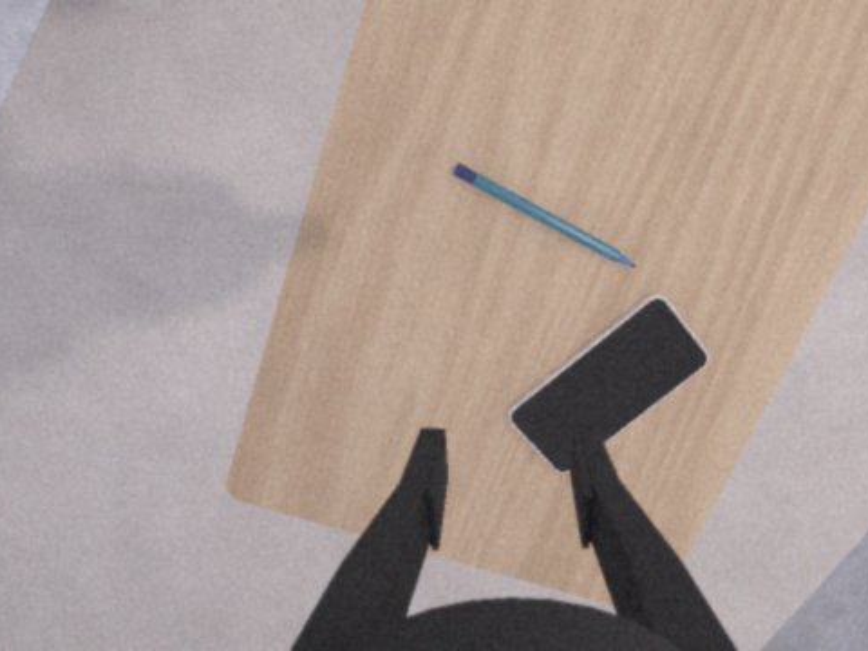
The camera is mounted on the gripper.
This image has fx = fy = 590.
How much further along its pointing direction must the tool tip go to reach the level of the pen?
Answer:
~27.8 centimetres
How far off are the gripper fingertips from the phone?
Answer:
~30.4 centimetres
Forward gap along the gripper's pointing direction between gripper tips and the spot at pixel (489, 395)?
Answer:
~26.5 centimetres
Report the horizontal and vertical correction that brings the gripper in line with the spot at pixel (456, 105).
Answer:
Left by 3.2 centimetres, up by 6.3 centimetres
Where does the pen sit laterally compared with the fingertips?
Answer:
Right by 2.3 centimetres
How far laterally do the gripper fingers have to travel to be aligned with the spot at pixel (239, 570)?
Answer:
Left by 21.2 centimetres
My fingers vs the spot at pixel (489, 395): how far apart, left to right?
Answer:
Left by 1.2 centimetres
